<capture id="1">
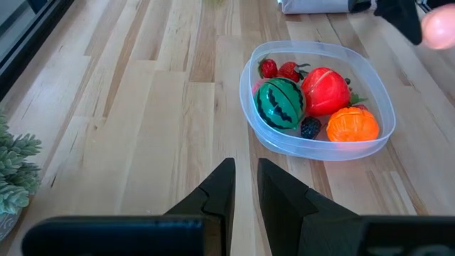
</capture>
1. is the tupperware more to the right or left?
Right
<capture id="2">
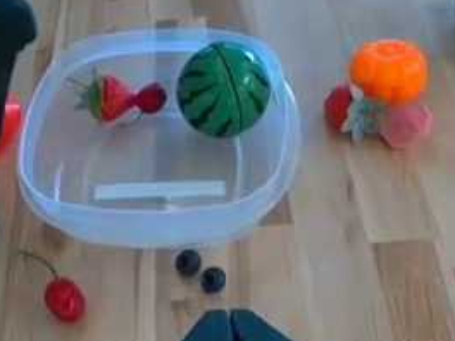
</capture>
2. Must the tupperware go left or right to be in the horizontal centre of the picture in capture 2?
Right
